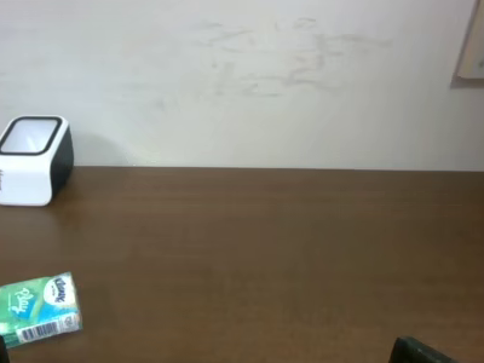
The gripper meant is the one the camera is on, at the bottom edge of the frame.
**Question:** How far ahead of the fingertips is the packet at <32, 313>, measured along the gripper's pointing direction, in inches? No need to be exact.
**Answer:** The packet at <32, 313>: 7 in.

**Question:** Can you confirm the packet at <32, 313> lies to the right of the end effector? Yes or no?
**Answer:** No

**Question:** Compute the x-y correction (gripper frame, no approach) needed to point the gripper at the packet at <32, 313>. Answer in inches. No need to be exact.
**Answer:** It's 5 in left and 5 in down.

